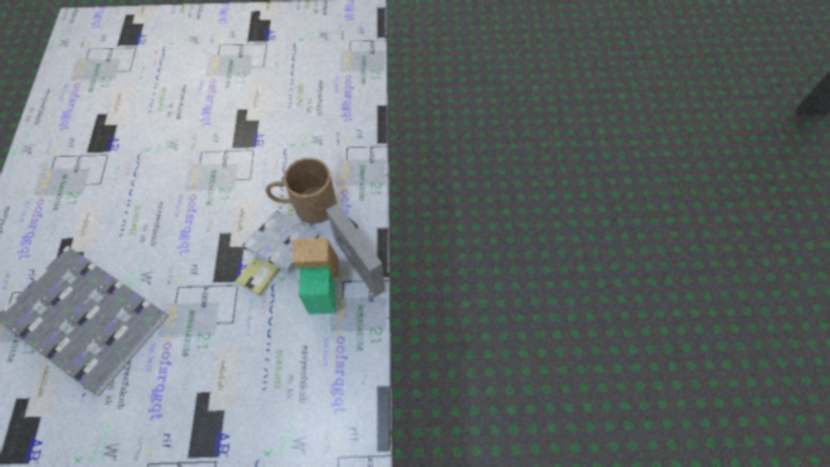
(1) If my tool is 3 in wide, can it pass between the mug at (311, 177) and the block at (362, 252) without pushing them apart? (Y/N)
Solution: N.
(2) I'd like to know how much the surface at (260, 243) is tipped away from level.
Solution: Approximately 14°.
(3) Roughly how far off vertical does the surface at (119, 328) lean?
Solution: Approximately 90°.
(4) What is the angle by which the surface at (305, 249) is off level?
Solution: Approximately 12°.
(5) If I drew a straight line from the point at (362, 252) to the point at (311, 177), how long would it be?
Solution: Approximately 9 in.
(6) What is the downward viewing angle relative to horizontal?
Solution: Approximately 62°.
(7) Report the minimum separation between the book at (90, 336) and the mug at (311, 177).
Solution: Approximately 11 in.
